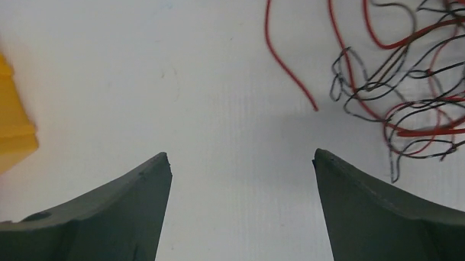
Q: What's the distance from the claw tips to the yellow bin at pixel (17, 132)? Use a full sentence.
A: The gap from the gripper tips to the yellow bin at pixel (17, 132) is around 374 millimetres.
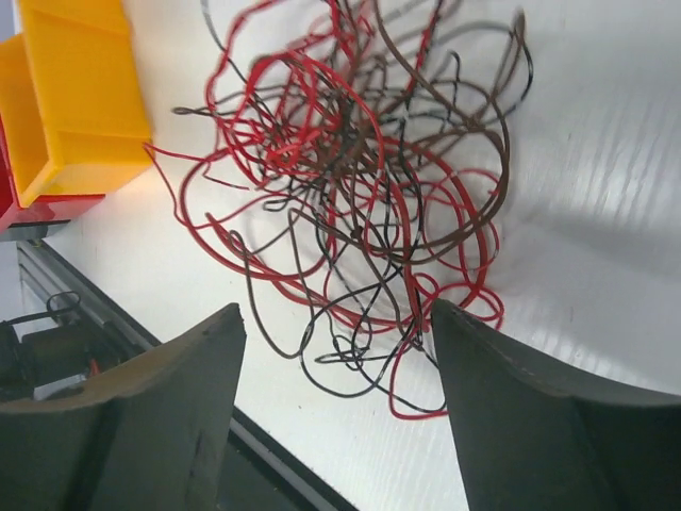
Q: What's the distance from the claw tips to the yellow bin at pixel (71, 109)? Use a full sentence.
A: The gap from the gripper tips to the yellow bin at pixel (71, 109) is around 303 millimetres.
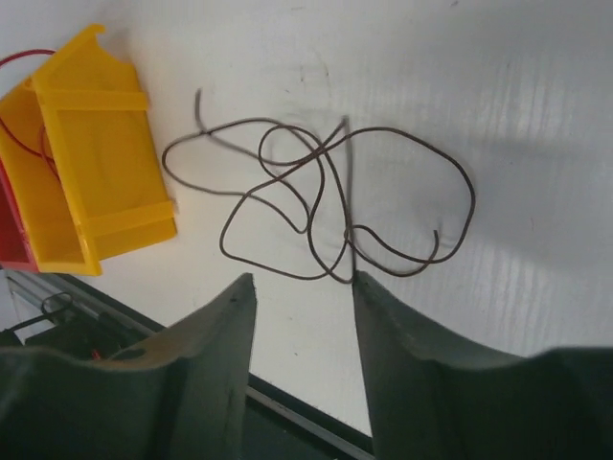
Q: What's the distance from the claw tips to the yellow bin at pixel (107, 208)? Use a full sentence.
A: The gap from the gripper tips to the yellow bin at pixel (107, 208) is around 197 millimetres.
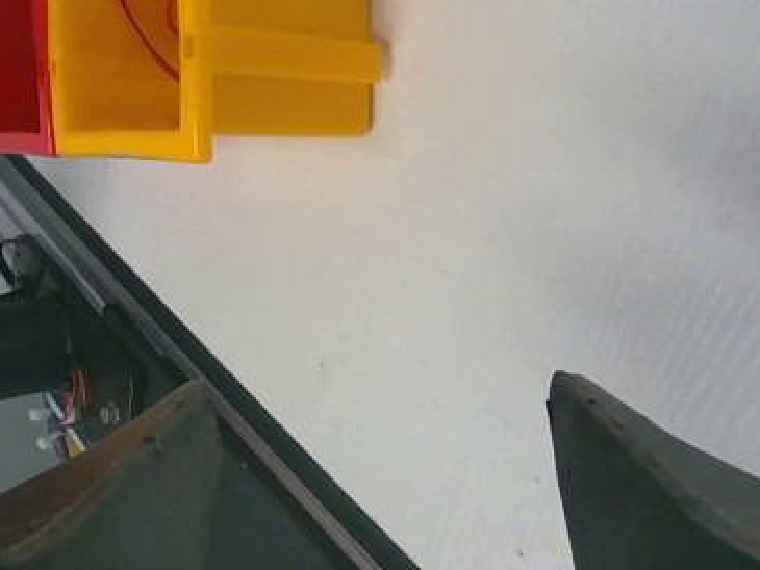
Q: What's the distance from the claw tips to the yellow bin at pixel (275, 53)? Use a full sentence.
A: The gap from the gripper tips to the yellow bin at pixel (275, 53) is around 149 millimetres.
